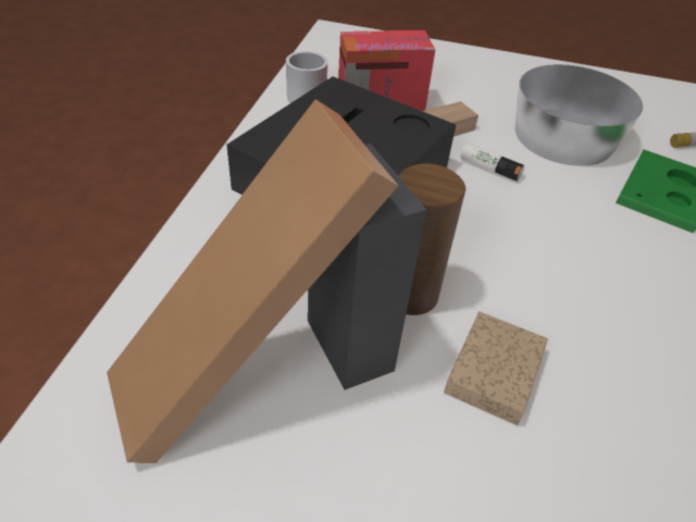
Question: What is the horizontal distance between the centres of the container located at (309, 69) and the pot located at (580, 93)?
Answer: 23.4 cm.

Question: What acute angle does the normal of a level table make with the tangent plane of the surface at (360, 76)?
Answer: 0 deg.

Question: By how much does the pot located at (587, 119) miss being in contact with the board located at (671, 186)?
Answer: 1.8 cm.

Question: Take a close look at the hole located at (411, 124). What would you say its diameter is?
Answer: 2.8 cm.

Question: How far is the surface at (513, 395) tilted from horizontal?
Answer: 0 deg.

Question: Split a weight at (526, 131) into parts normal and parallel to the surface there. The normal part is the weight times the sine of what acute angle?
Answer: 11 deg.

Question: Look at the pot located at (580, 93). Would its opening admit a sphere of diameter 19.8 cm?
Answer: No.

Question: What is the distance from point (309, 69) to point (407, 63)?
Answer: 9.9 cm.

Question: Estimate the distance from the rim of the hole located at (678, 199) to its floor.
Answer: 0.5 cm.

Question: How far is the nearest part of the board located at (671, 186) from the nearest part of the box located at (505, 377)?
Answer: 17.3 cm.

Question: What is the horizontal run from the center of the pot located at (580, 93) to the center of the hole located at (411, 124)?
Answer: 15.7 cm.

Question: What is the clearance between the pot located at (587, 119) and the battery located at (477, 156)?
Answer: 3.4 cm.

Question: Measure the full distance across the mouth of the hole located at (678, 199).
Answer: 1.9 cm.

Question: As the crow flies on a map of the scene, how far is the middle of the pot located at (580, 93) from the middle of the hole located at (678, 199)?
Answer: 11.2 cm.

